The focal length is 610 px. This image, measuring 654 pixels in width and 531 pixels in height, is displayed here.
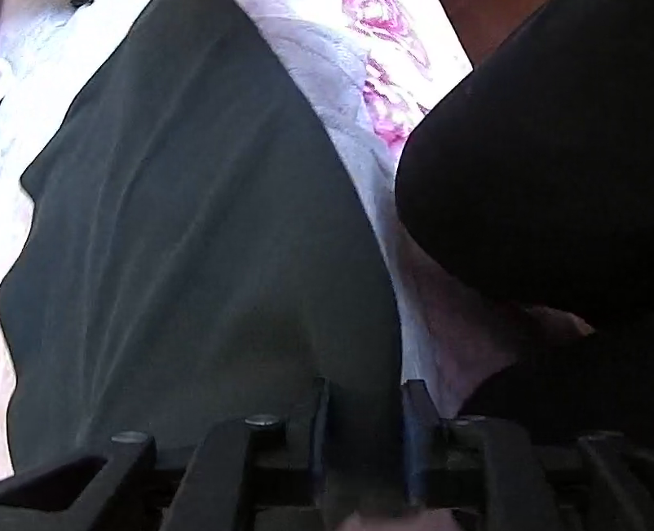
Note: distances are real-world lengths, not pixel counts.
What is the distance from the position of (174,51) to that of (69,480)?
0.348m

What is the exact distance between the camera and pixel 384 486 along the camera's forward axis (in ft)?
0.507

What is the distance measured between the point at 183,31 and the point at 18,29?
84.1cm

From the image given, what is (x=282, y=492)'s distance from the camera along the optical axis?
0.317ft

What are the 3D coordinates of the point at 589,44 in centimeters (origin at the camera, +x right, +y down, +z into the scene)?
(10.6, -9.0, 22.0)

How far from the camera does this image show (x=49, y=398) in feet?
1.171

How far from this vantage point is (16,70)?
974 mm

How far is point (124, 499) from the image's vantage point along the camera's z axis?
8.0cm

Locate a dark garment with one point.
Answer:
(205, 216)

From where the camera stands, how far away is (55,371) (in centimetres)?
36.1

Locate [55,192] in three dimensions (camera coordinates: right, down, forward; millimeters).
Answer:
(-226, -59, 469)

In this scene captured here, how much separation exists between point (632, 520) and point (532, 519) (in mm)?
14

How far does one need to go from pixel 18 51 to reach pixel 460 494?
1.153 metres

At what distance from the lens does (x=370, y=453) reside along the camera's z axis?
0.159 m

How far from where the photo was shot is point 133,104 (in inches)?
15.23
